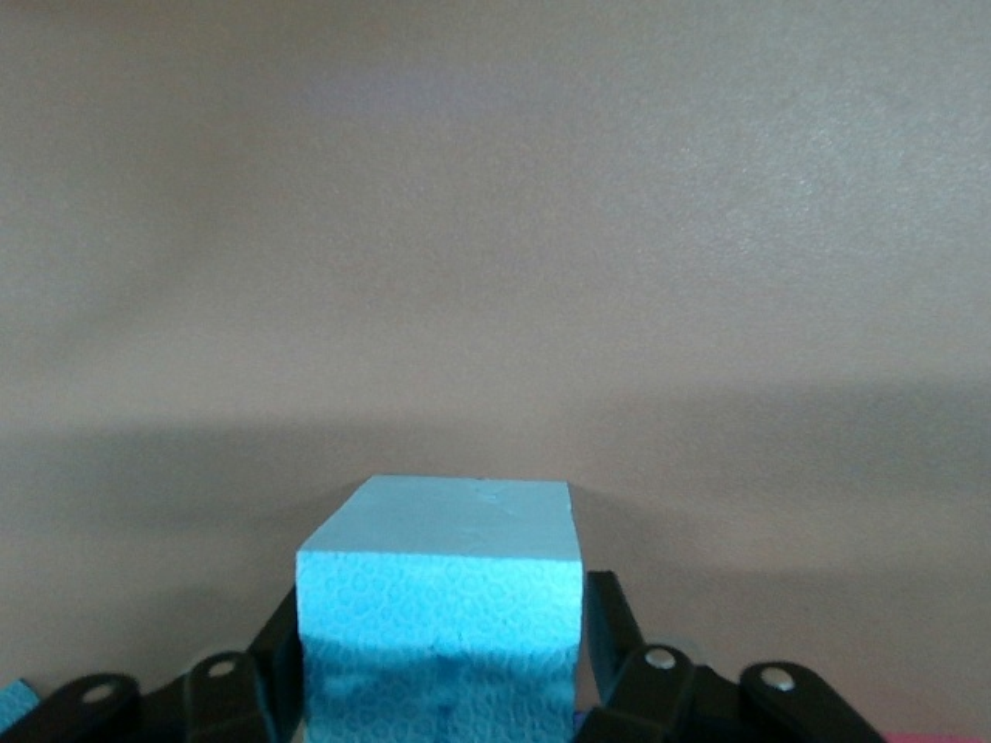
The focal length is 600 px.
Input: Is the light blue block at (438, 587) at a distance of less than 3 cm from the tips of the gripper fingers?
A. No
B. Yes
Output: A. No
